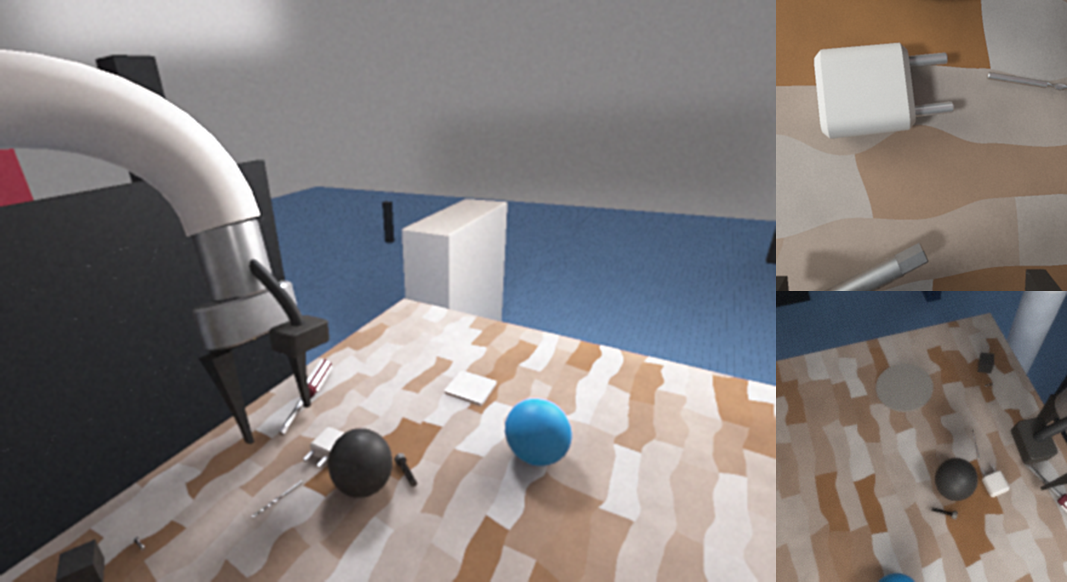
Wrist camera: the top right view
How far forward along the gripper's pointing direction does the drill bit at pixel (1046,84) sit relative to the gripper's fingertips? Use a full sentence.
Along the tool axis, the drill bit at pixel (1046,84) sits beyond the tool tip by 4 centimeters.
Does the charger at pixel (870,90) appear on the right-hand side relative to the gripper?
no
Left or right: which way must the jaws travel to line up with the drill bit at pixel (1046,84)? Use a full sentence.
To bring the tool in line with the drill bit at pixel (1046,84), nudge it right.
